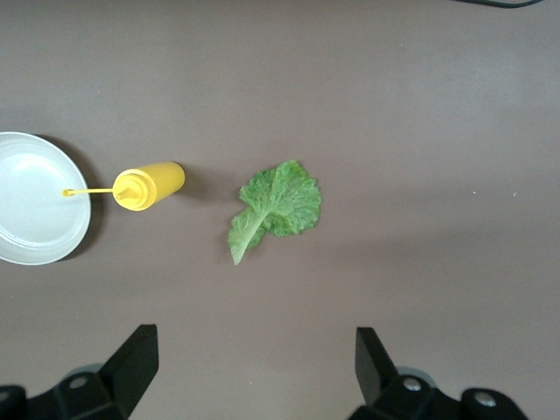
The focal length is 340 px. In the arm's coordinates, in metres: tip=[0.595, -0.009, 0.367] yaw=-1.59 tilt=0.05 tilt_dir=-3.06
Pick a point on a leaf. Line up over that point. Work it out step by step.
Leaf: at (281, 196)
Spot straight below the gripper: (271, 212)
Offset right in the picture ≈ 0.015 m
Offset up in the picture ≈ 0.022 m
Picture right, in the arm's axes = (cos(yaw), sin(yaw)) = (cos(-1.59), sin(-1.59)) = (-0.019, -1.000)
Picture up, in the arm's axes = (-sin(yaw), cos(yaw)) = (1.000, -0.019)
Move = offset right * picture right + offset up * picture up = 0.015 * (-0.019, -1.000) + 0.022 * (1.000, -0.019) = (0.022, -0.015) m
Goal = tip + move = (0.595, -0.009) + (0.022, -0.015) = (0.617, -0.024) m
Distance to move = sqrt(0.022^2 + (-0.015)^2) = 0.027 m
Lined up before the move (within 0.02 m)? 0.027 >= 0.02, so no
